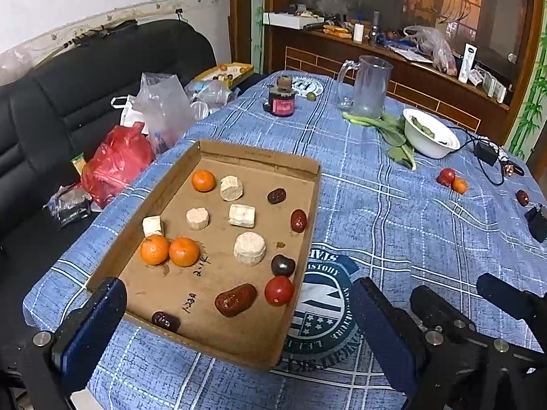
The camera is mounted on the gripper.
**Question:** Filling the blank in 'the red tomato at (279, 288) is to the ___ of the orange at (183, 248)', which word makes it true, left or right?
**Answer:** Right

**Question:** If I tell someone standing where the camera is to look left of the orange at (183, 248) to find the red tomato at (279, 288), is that correct advice?
**Answer:** No

